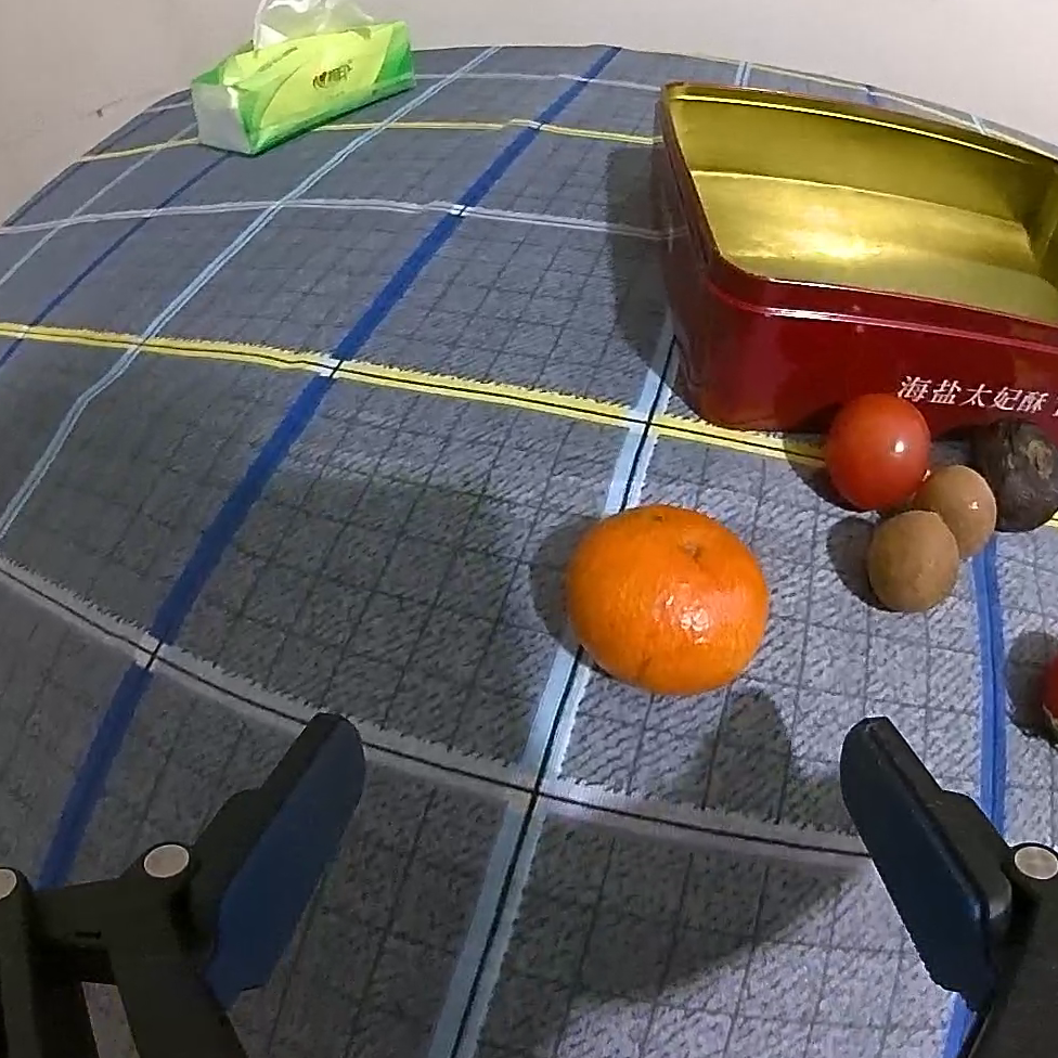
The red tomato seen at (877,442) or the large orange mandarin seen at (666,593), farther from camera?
Between the large orange mandarin seen at (666,593) and the red tomato seen at (877,442), the one that lies farther from the camera is the red tomato.

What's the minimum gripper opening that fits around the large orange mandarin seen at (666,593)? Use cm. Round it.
To fit around the large orange mandarin seen at (666,593), the fingers should spread 4cm.

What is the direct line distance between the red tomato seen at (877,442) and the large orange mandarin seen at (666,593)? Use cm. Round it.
The red tomato seen at (877,442) and the large orange mandarin seen at (666,593) sit about 8cm from each other.

